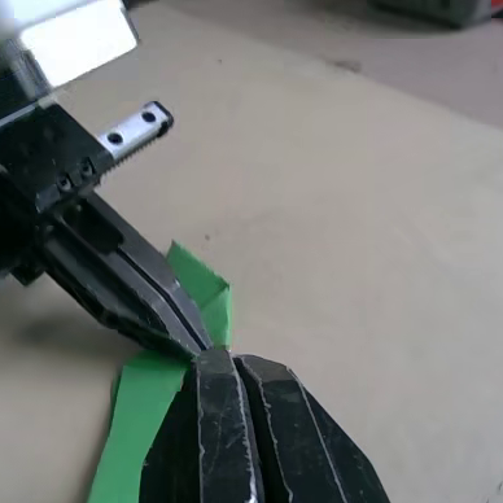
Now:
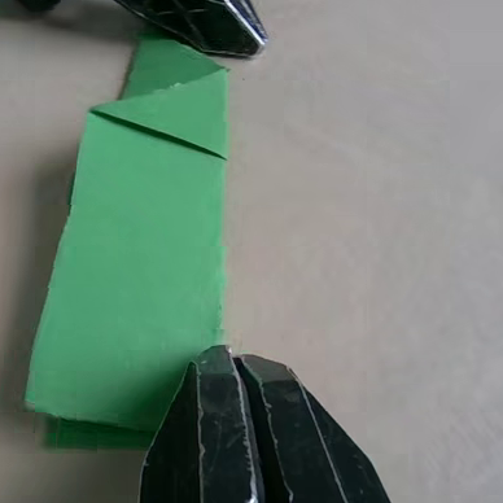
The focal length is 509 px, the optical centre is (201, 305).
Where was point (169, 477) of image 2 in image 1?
on the gripper
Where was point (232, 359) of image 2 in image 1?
on the gripper
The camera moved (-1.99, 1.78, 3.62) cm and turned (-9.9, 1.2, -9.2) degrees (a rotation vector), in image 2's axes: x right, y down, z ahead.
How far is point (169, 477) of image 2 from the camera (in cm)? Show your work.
In image 1: it moves with the camera, so can't triangulate
Depth by eye ≈ 6.2 cm
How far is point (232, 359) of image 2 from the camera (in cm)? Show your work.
In image 1: it moves with the camera, so can't triangulate
Depth by eye ≈ 8.8 cm
